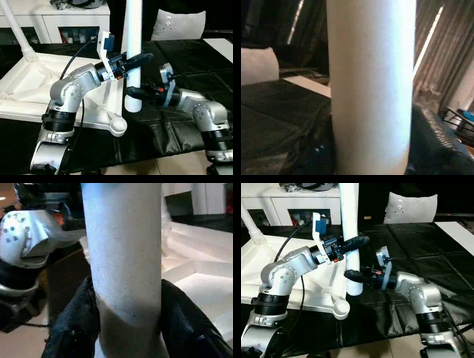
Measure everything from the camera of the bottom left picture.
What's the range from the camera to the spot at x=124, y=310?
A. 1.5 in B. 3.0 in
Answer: B
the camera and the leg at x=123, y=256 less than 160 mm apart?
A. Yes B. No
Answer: A
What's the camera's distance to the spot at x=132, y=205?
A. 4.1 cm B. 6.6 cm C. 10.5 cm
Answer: B
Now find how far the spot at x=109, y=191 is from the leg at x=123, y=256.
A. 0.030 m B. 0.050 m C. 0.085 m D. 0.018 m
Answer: A
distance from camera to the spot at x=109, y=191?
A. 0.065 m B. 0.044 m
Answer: A
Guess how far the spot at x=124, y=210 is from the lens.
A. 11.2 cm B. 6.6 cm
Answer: B
